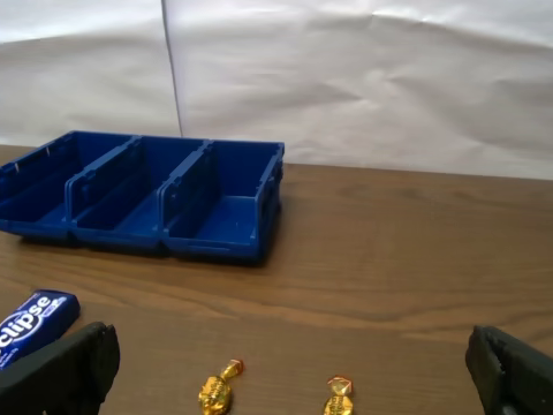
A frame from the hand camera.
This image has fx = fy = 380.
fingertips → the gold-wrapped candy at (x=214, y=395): 19.2cm
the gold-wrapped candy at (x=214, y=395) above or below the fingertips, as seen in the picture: below
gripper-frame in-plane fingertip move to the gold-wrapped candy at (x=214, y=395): 5.8cm to the left; 15.9cm down
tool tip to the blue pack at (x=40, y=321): 28.5cm
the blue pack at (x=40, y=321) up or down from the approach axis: down
